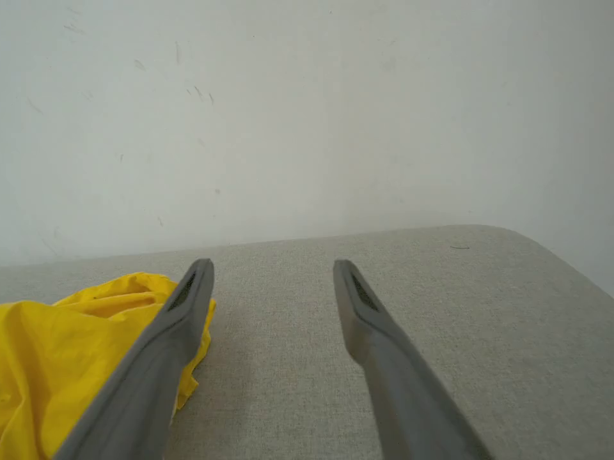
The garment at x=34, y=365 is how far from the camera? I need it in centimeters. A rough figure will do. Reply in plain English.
The distance from the camera to the garment at x=34, y=365 is 14 centimeters.
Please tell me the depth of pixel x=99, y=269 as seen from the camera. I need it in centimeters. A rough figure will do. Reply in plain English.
In this image, the depth of pixel x=99, y=269 is roughly 43 centimeters.
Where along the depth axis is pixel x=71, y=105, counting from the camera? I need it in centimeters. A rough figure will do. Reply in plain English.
In this image, the depth of pixel x=71, y=105 is roughly 49 centimeters.
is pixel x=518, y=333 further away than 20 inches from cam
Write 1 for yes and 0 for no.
0
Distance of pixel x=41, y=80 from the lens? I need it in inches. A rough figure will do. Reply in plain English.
The depth of pixel x=41, y=80 is 19 inches.
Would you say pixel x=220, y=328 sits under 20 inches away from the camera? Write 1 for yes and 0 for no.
1
